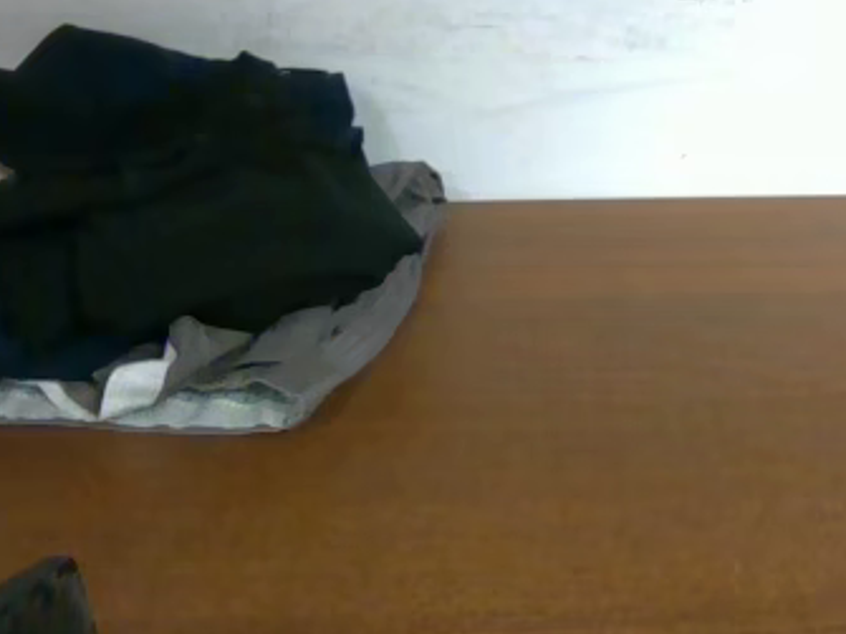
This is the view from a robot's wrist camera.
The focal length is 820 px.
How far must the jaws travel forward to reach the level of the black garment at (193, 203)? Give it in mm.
approx. 339 mm
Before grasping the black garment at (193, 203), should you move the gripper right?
no
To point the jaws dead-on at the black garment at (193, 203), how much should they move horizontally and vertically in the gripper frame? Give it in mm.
158 mm to the left and 68 mm down
